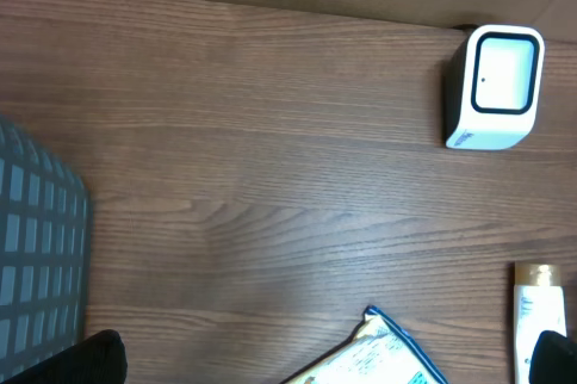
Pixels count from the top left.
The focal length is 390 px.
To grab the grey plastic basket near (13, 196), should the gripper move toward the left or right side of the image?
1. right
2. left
2
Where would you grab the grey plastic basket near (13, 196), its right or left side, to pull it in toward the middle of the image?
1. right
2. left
1
